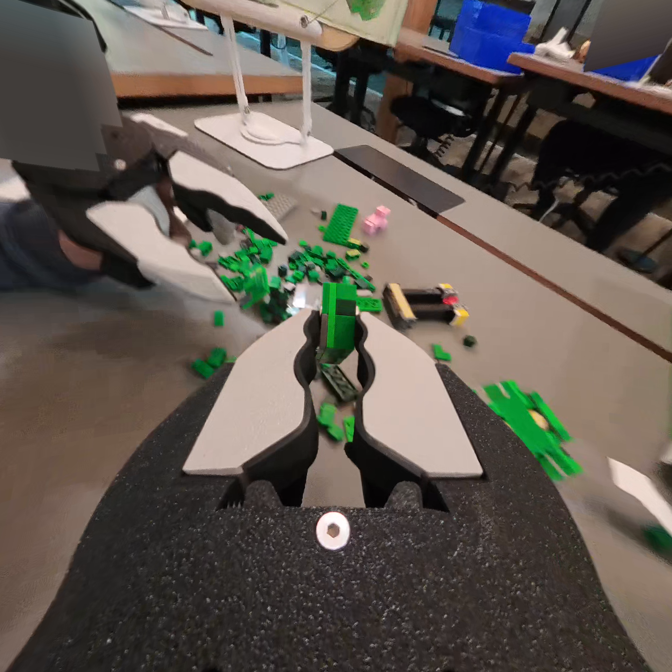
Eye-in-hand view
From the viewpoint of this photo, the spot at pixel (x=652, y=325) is 14.1in away.
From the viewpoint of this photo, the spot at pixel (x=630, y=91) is 39.5in away.
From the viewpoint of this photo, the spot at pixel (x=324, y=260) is 13.1in away.
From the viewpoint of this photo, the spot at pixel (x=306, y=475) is 7.6in away.
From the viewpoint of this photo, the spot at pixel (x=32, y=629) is 5.3in away.
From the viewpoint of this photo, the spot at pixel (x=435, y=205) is 18.6in away.
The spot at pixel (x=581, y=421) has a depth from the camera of 10.0in.
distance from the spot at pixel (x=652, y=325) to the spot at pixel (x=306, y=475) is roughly 18.3in
